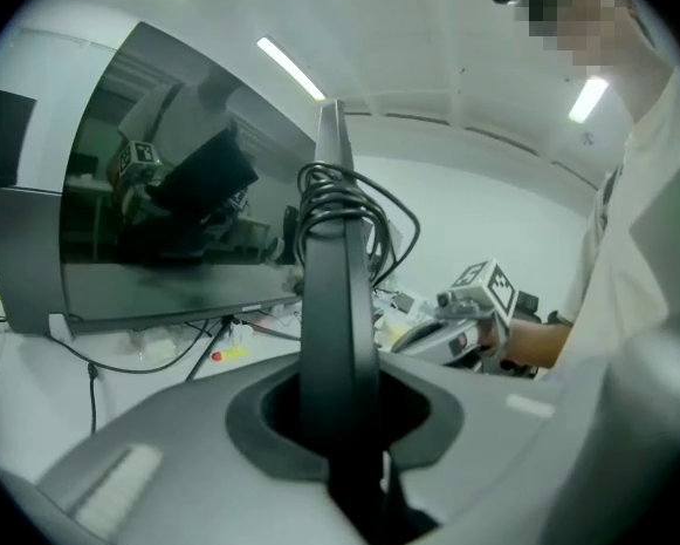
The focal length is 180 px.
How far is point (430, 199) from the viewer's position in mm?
2323

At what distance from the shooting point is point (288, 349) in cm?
43.0

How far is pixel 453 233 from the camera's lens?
2.141 m

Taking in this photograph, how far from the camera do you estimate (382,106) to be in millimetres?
2490

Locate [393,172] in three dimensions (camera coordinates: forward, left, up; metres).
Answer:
(2.593, -0.895, 1.632)

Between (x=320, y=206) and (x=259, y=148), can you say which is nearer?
(x=320, y=206)

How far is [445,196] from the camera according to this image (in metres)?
2.225

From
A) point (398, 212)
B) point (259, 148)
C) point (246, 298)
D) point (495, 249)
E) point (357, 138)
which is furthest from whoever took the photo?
point (357, 138)

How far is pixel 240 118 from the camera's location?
6.71 inches

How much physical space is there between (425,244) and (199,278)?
99.79 inches

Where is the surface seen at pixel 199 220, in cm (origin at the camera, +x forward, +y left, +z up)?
(19.5, 19.1, 6.8)

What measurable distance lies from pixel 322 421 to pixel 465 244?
2640 mm

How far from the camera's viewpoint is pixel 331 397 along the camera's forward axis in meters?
0.075

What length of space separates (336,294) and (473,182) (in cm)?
303.8

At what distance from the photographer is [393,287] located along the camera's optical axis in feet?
4.998

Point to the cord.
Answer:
(350, 191)

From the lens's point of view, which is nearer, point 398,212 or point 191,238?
point 191,238

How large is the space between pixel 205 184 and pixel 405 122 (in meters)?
3.821
